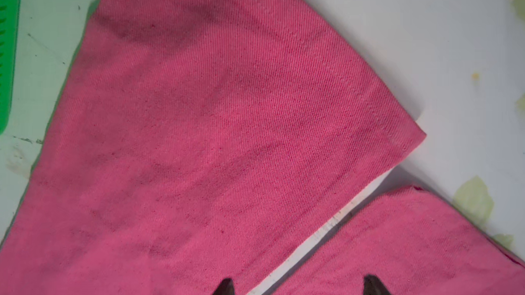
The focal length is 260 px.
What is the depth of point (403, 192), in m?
0.195
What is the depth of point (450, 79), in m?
0.165
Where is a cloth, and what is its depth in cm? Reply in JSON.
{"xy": [227, 123], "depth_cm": 18.7}
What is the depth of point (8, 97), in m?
0.190
